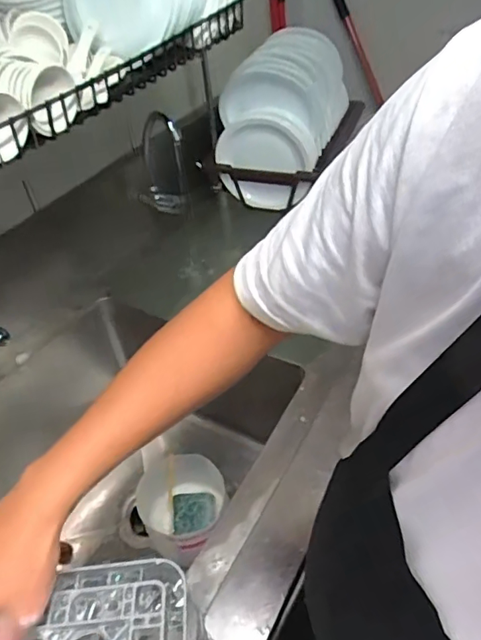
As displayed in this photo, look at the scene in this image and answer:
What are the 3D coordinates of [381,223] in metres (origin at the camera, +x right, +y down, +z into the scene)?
(0.084, -0.058, 0.301)

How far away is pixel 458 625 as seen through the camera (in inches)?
10.86

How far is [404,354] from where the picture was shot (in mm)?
298

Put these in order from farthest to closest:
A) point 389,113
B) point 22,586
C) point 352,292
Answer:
1. point 22,586
2. point 352,292
3. point 389,113

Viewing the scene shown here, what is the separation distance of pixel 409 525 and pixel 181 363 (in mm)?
217

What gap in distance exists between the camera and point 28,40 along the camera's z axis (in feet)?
2.181

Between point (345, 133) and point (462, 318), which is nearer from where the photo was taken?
point (462, 318)

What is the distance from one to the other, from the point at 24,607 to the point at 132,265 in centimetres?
88.7

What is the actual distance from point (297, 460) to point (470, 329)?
47.8cm

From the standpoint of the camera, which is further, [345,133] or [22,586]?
[345,133]

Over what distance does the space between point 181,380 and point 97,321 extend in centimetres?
66.2

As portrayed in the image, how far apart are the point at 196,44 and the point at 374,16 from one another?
942 millimetres

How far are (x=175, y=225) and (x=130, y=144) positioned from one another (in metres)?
0.206

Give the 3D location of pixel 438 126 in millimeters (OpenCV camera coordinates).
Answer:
(102, -100, 259)

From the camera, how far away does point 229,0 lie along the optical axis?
770mm

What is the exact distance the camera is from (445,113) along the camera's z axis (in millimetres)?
256

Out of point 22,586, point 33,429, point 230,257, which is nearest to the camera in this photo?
point 22,586

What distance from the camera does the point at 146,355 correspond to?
43.8cm

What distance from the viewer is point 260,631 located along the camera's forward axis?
0.554 m

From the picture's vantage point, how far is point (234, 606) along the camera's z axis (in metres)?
0.569

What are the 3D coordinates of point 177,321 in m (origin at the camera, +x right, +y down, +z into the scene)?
(-0.056, 0.001, 0.442)

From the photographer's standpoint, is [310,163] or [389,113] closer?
[389,113]

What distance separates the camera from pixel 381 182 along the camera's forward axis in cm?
29.3
